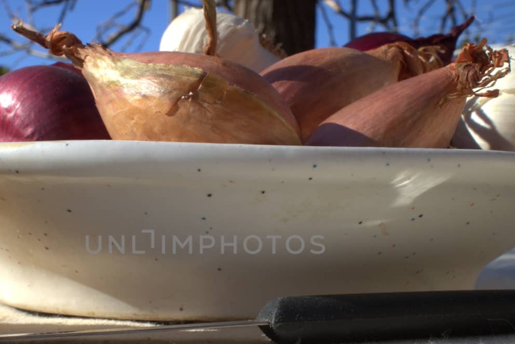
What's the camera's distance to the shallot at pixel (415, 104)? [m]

It's about 0.261m away.

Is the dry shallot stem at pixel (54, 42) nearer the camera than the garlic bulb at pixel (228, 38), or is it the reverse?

Going with the dry shallot stem.

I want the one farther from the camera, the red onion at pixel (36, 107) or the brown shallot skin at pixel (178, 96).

The more distant is the red onion.

